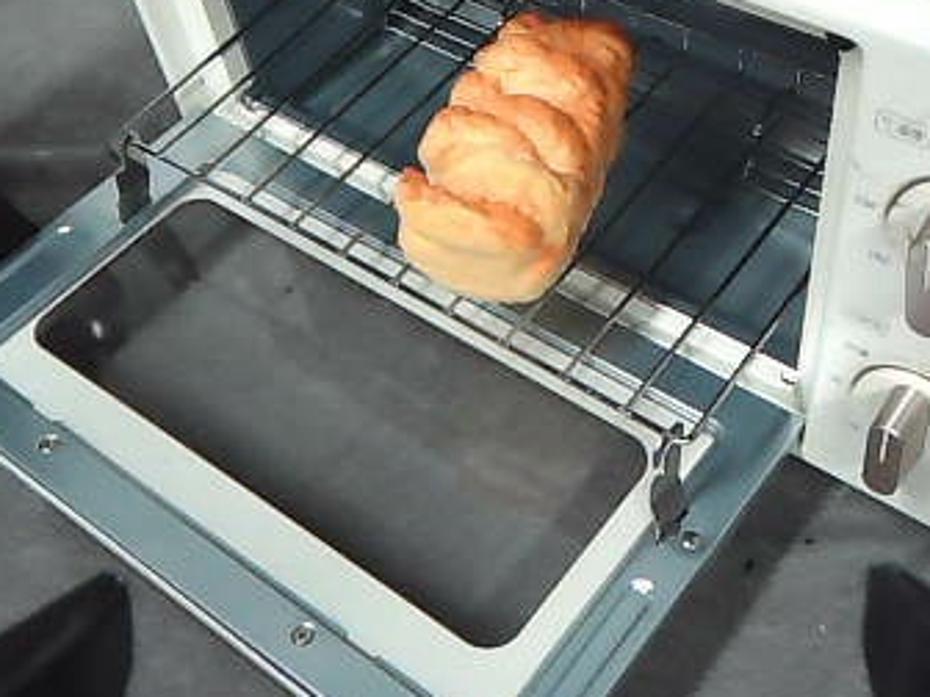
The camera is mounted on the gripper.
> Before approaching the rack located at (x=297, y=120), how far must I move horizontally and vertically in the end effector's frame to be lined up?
0.082 metres to the left / 0.041 metres down
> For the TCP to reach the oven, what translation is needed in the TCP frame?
0.098 metres to the right / 0.005 metres up / 0.177 metres forward
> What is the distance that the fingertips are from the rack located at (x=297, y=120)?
approx. 0.417 metres
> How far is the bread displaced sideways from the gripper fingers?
0.007 metres to the right
